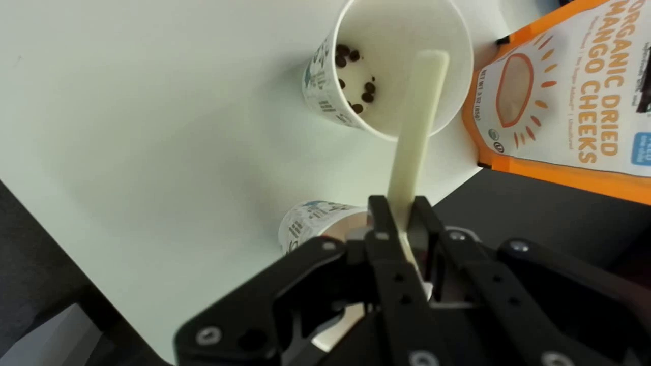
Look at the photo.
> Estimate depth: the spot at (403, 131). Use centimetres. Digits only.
15.0
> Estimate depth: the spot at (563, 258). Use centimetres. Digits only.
11.6
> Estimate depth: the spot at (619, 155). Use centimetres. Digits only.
22.1
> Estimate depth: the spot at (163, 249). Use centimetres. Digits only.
28.4
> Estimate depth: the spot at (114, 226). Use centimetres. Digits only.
27.1
